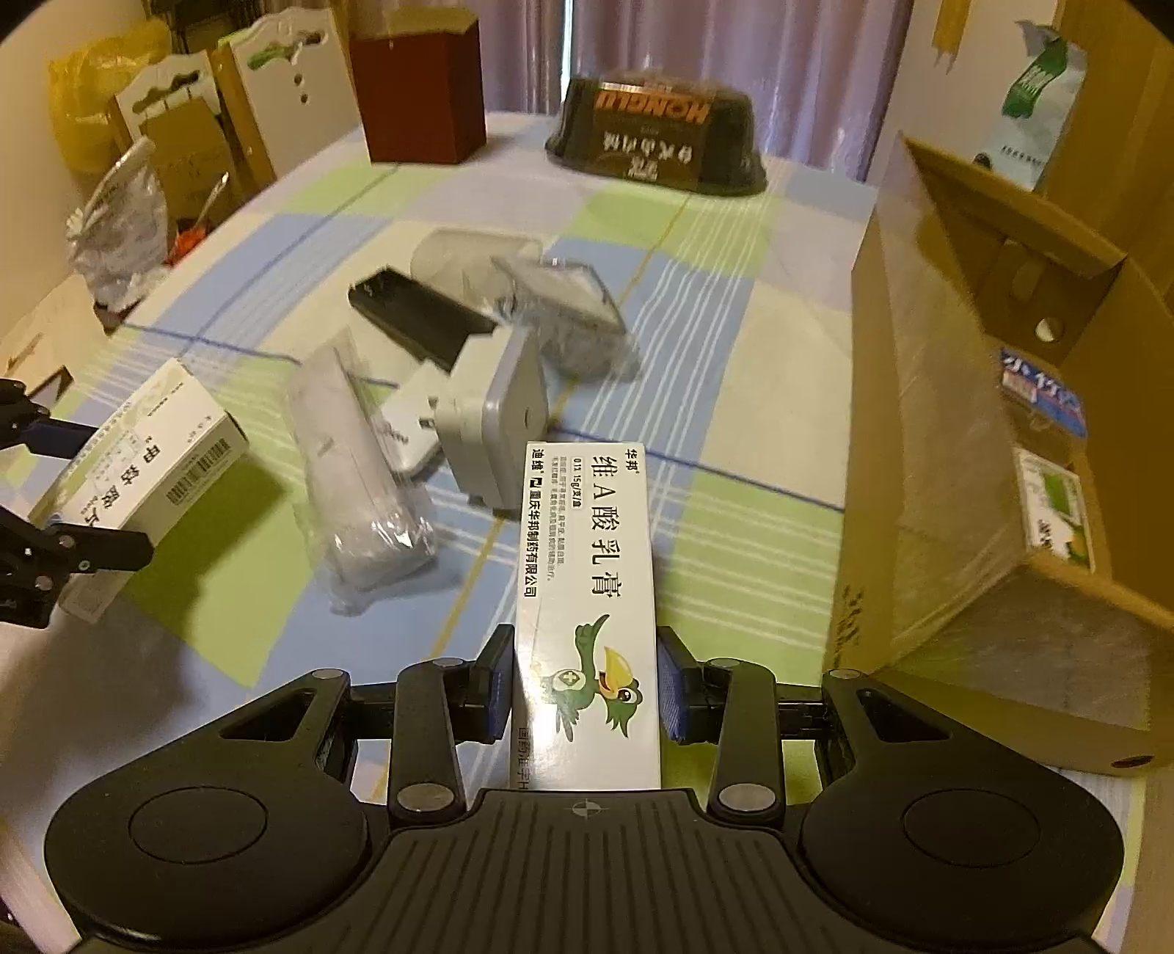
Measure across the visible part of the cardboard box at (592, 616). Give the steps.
Actual span ≈ 3.4 cm
Edges: (516, 616), (654, 616)
Span in the image = 654 - 516 = 138 px
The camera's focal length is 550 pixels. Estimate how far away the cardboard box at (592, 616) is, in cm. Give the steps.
Distance from the camera = focal length × actual span / span in the image = 550 × 3.4 / 138 = 13.6 cm
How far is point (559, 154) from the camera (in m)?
0.43
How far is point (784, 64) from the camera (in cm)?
92.3
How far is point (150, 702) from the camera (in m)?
0.18
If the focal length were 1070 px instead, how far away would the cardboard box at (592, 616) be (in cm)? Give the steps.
Distance from the camera = focal length × actual span / span in the image = 1070 × 3.4 / 138 = 26.4 cm
